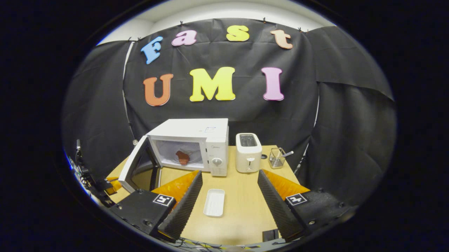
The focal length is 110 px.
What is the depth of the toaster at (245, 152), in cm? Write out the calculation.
Actual size ≈ 12.1 cm
Edges: (236, 152), (261, 152)
Size in the image = 261 - 236 = 25 px
Distance = focal length · actual size / size in the image = 110 · 12.1 / 25 = 53.2 cm
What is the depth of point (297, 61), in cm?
63.1
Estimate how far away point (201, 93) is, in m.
0.83
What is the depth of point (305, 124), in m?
0.84
